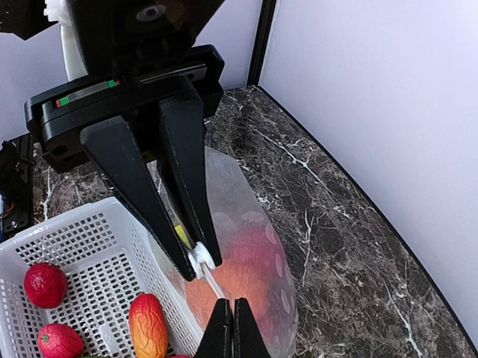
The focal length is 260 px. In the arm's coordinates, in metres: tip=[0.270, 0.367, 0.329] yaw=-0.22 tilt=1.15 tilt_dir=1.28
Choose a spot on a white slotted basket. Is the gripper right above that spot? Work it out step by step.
White slotted basket: pixel (98, 244)
Spot straight below the gripper: (200, 344)
Error right in the picture ≈ -0.179 m
Error up in the picture ≈ 0.137 m
Picture right, in the arm's axes = (cos(yaw), sin(yaw)) = (cos(-0.22), sin(-0.22)) = (0.976, -0.218)
Picture up, in the arm's axes = (-sin(yaw), cos(yaw)) = (0.218, 0.976)
Move = error right · picture right + error up · picture up = -0.179 · (0.976, -0.218) + 0.137 · (0.218, 0.976) = (-0.145, 0.173) m
Target = tip + move = (0.270, 0.367) + (-0.145, 0.173) = (0.125, 0.540) m
Distance to move = √((-0.145)² + 0.173²) = 0.226 m
Lined up (within 0.02 m)? 0.226 ≥ 0.02, so no
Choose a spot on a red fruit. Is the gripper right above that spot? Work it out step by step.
Red fruit: pixel (58, 342)
Spot straight below the gripper: (200, 344)
Error right in the picture ≈ -0.195 m
Error up in the picture ≈ -0.035 m
Picture right, in the arm's axes = (cos(yaw), sin(yaw)) = (cos(-0.22), sin(-0.22)) = (0.976, -0.218)
Picture up, in the arm's axes = (-sin(yaw), cos(yaw)) = (0.218, 0.976)
Move = error right · picture right + error up · picture up = -0.195 · (0.976, -0.218) + (-0.035) · (0.218, 0.976) = (-0.198, 0.008) m
Target = tip + move = (0.270, 0.367) + (-0.198, 0.008) = (0.072, 0.375) m
Distance to move = √((-0.198)² + 0.008²) = 0.198 m
Lined up (within 0.02 m)? 0.198 ≥ 0.02, so no
